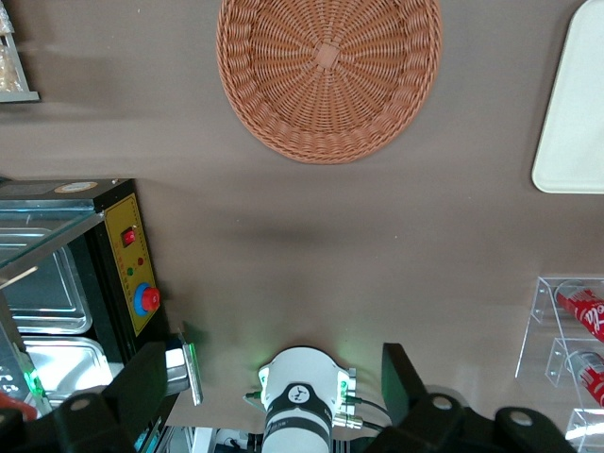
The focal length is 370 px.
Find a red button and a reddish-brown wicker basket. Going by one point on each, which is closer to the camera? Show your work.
Red button: at (149, 304), depth ~ 63.3 cm
Reddish-brown wicker basket: at (326, 77), depth ~ 53.0 cm
Depths: 53.0 < 63.3
Answer: reddish-brown wicker basket
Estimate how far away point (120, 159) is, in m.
0.615
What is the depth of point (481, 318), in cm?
68.2
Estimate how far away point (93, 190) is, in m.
0.559
